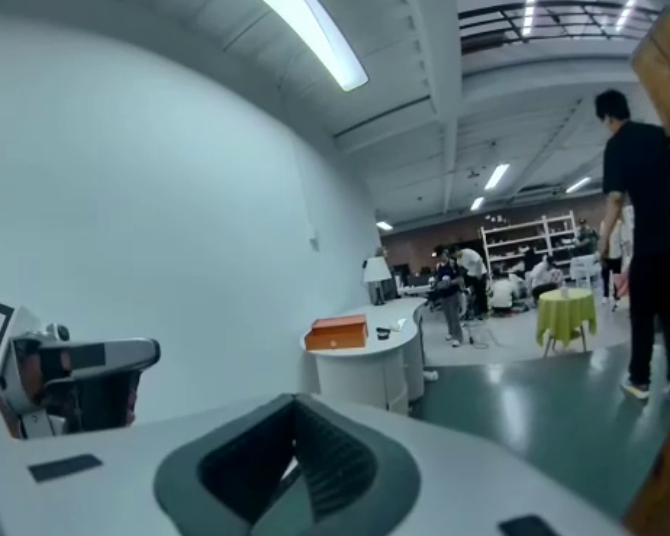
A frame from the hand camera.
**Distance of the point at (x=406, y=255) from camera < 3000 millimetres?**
no

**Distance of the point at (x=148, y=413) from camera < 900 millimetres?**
yes

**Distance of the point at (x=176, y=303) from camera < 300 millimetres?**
no

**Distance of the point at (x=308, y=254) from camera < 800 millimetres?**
no

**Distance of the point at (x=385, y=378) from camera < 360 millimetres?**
no

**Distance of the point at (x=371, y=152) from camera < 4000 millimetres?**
yes

